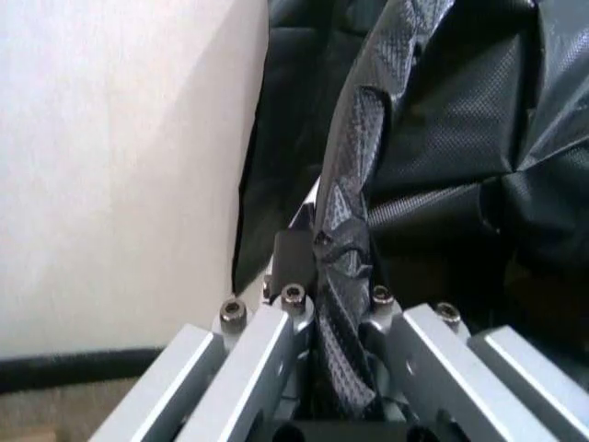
Along the camera's viewing axis, point (530, 197) is 15.1 cm out.
The distance between the lens and point (501, 153) is 14.4 cm.
Going straight from point (303, 339) to point (22, 155) covers 35.1 cm.
Measured point to point, point (55, 108) and point (501, 153) are 36.4 cm apart.
The range from the camera to point (303, 339) is 9.1 cm.
In camera coordinates, point (496, 170) has a depth of 14.8 cm.
For point (446, 361) versus point (22, 155), the deeper object is point (22, 155).
Point (55, 108) has a depth from the camera of 28.4 cm.
